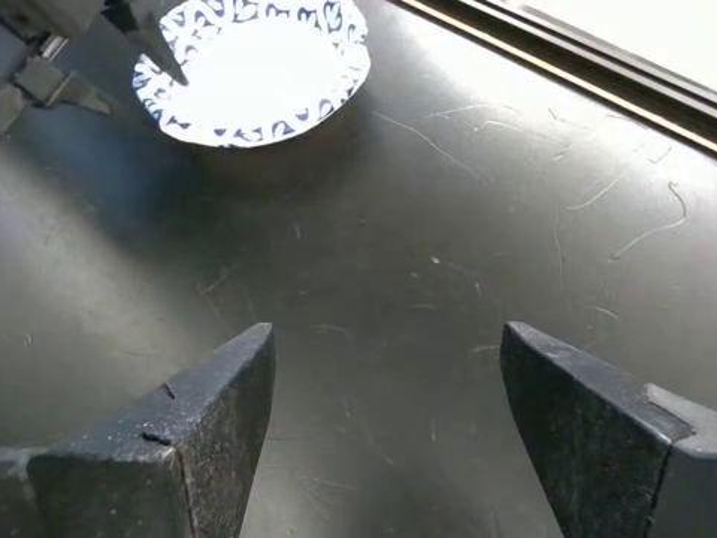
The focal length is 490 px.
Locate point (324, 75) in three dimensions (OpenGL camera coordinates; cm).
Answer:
(-2.8, 15.9, -39.9)

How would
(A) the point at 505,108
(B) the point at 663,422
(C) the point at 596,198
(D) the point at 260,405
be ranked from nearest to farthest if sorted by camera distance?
(B) the point at 663,422 → (D) the point at 260,405 → (C) the point at 596,198 → (A) the point at 505,108

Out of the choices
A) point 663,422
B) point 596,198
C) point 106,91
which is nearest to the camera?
point 663,422

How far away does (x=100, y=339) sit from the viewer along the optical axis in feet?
1.04

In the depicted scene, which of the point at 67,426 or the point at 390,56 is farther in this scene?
the point at 390,56

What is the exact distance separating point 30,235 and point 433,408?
1.057 feet

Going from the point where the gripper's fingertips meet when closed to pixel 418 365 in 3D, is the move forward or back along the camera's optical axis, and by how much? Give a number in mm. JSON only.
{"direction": "forward", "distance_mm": 180}

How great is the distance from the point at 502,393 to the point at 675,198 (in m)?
0.18

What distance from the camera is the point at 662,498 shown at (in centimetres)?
6.2

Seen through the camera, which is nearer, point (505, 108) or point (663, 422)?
point (663, 422)

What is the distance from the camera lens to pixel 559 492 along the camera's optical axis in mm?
86

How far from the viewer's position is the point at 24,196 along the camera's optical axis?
383 mm

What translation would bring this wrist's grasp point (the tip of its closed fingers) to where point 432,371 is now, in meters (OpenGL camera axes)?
(0.034, -0.042, -0.178)

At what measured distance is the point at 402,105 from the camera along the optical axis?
38.7 cm

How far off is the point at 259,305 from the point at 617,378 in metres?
0.26

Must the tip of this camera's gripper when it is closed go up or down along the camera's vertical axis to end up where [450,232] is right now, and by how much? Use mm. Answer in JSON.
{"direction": "up", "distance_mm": 43}

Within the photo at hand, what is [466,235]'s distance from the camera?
32.7cm

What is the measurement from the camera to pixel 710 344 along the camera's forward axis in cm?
27.8

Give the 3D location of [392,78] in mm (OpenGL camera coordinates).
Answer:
(28, 157, -401)

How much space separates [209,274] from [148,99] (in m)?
0.14

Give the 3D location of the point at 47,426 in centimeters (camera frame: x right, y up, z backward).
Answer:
(-19.0, -9.6, -29.3)

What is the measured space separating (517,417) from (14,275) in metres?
0.38

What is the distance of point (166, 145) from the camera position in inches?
15.43

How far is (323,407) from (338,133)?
0.21 meters

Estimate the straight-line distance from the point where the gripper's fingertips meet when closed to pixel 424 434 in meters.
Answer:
0.18

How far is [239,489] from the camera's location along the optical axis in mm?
79

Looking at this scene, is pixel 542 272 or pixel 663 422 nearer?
pixel 663 422
